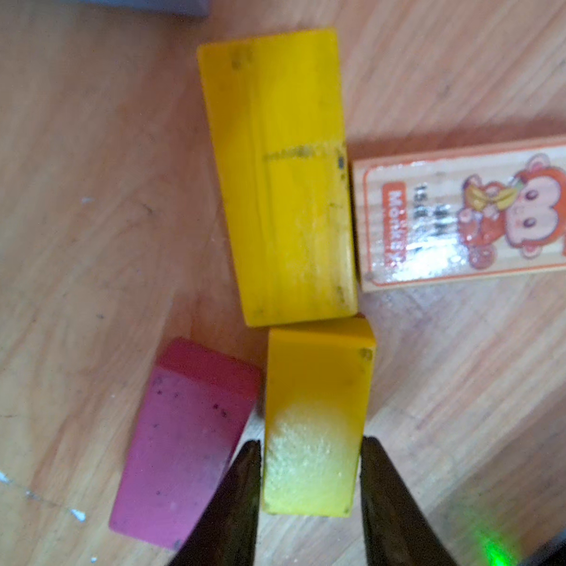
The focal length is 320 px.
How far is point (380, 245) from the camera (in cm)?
7.6
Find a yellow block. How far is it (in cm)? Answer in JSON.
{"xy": [270, 79], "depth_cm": 6.7}
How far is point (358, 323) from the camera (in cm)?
8.6
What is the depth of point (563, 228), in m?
0.08
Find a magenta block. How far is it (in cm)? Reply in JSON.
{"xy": [204, 386], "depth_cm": 8.7}
